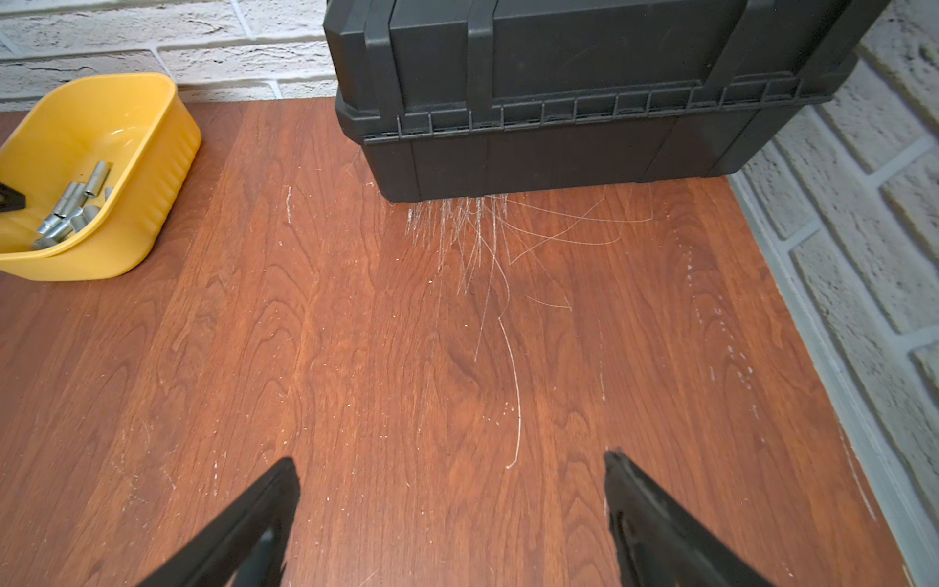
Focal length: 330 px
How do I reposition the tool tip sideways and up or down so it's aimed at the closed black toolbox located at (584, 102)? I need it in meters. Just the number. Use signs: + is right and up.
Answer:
0.102, 0.095
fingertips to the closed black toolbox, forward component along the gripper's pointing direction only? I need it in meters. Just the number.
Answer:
0.239
